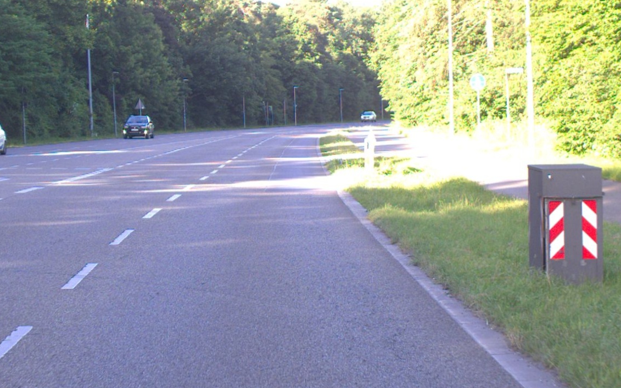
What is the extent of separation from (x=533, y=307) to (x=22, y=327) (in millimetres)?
3883

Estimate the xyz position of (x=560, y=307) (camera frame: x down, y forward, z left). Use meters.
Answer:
(0.86, 14.42, -1.90)

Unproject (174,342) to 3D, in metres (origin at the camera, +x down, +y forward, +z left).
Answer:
(1.02, 13.02, 0.94)

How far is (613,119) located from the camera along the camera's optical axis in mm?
47185

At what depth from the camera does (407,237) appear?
78.3 ft

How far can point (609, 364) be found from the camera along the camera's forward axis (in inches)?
442

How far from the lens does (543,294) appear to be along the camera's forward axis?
1527 centimetres

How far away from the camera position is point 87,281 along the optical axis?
17.6 m

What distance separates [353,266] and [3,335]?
281 inches

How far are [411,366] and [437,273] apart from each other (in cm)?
686

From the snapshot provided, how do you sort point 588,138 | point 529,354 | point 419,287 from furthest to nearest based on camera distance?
1. point 588,138
2. point 419,287
3. point 529,354

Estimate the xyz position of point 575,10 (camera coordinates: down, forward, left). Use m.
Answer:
(-4.91, 50.81, -7.12)

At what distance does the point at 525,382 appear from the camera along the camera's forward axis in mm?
11287

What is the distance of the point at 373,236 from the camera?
82.0 feet

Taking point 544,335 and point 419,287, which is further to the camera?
point 419,287

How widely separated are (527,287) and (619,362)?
14.8 feet

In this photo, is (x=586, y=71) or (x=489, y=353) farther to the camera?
(x=586, y=71)

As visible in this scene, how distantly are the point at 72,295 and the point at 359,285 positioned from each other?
2.85 metres

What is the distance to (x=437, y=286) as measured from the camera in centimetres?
1759

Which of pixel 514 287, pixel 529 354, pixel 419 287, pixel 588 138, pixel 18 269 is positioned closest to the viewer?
pixel 529 354

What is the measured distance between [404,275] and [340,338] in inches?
220

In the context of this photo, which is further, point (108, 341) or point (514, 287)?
point (514, 287)

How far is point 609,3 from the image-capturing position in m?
43.2
